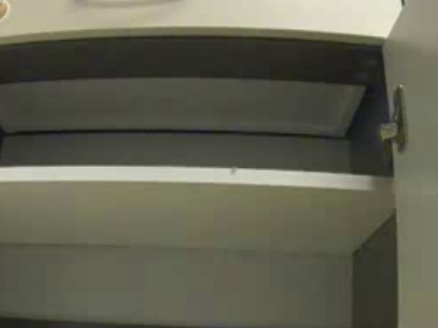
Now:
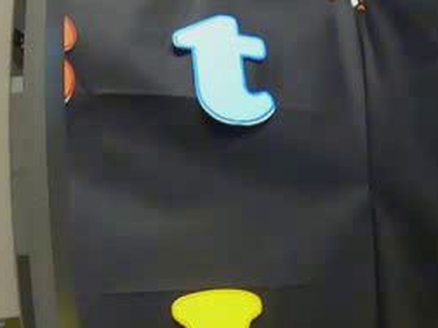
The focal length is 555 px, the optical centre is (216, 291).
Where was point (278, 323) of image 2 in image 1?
out of view
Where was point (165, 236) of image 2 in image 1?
hidden
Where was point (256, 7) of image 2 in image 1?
out of view
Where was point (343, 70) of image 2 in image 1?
out of view
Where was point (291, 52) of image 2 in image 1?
out of view
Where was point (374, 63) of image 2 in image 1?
out of view
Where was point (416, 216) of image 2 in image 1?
out of view
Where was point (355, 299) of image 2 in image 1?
out of view
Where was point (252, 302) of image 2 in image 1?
out of view
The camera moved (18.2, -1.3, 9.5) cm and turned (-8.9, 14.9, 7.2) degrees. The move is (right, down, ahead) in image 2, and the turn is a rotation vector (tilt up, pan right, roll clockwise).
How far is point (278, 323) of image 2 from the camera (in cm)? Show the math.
In image 1: out of view, so can't triangulate
Depth ≈ 99.6 cm
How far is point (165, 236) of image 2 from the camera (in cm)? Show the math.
In image 1: hidden, so can't triangulate
Depth ≈ 95.2 cm
